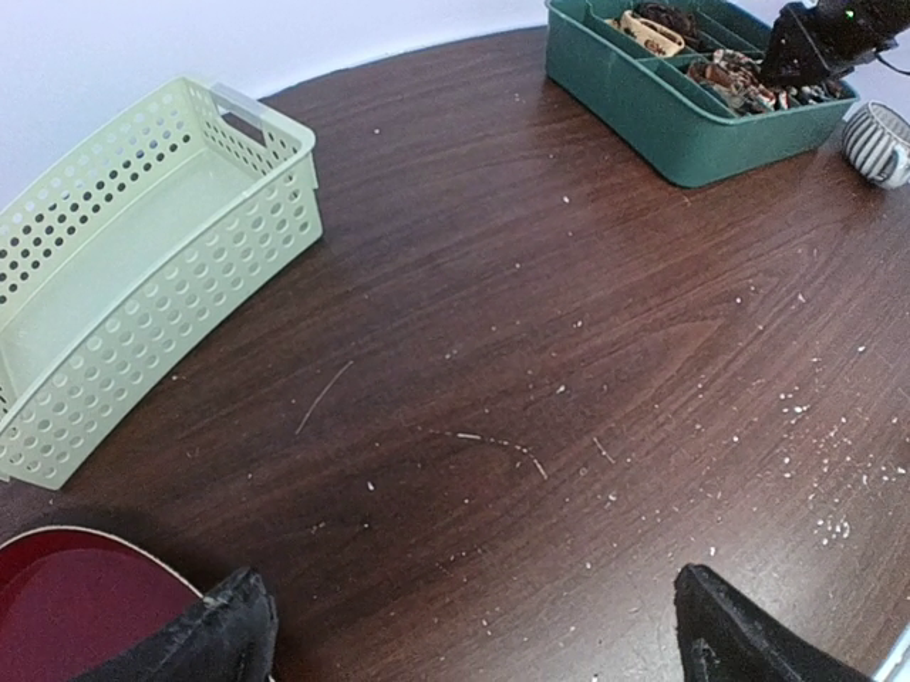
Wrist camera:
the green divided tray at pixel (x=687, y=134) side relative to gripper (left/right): Right.
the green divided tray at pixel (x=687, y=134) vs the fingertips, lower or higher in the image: Higher.
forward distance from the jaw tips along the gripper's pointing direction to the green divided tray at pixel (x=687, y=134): 30.8cm.
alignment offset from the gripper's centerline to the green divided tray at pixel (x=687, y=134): Right 16.7cm, then up 10.8cm.
